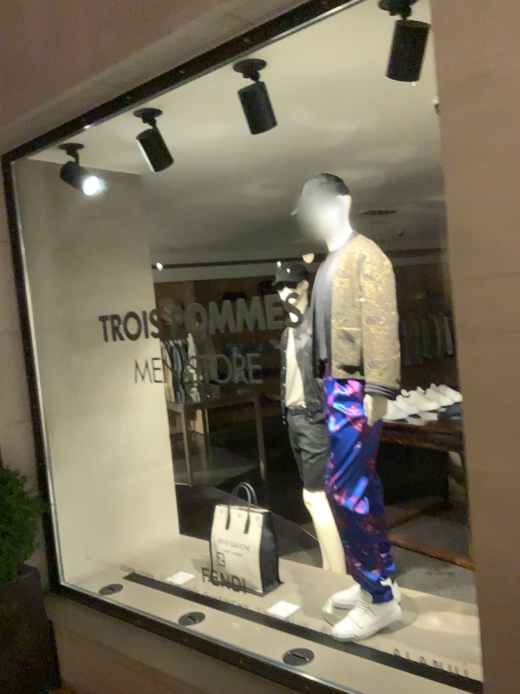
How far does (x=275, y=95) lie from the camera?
265cm

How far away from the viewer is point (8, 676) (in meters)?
2.72

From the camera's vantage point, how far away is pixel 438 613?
262 centimetres

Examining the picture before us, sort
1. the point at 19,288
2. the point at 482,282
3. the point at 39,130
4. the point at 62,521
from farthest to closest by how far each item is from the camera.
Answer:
the point at 62,521 > the point at 19,288 > the point at 39,130 > the point at 482,282

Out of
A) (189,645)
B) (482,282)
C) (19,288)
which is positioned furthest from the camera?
(19,288)

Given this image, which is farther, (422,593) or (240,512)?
(240,512)

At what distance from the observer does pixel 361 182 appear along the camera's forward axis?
4673 millimetres

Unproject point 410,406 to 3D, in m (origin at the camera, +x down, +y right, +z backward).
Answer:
(0.41, 1.04, -4.27)

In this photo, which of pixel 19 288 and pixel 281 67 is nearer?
pixel 281 67

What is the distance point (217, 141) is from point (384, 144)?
1.02 m

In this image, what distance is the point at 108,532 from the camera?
11.5ft

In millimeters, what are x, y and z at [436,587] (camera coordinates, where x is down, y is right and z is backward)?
(1110, 813, -2854)

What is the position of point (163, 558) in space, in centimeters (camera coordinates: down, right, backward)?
(121, -55, -352)

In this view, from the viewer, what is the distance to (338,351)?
8.21ft

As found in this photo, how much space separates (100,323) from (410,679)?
2434 millimetres

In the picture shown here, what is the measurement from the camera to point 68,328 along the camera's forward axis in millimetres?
3435

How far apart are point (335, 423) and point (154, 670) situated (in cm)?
121

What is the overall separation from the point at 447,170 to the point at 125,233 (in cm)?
266

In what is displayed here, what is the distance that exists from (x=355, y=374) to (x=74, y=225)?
189 cm

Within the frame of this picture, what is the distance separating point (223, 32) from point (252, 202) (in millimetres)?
2864

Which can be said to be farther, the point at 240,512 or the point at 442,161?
the point at 240,512

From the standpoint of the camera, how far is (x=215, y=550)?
10.5ft

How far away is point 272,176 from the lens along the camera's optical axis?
165 inches
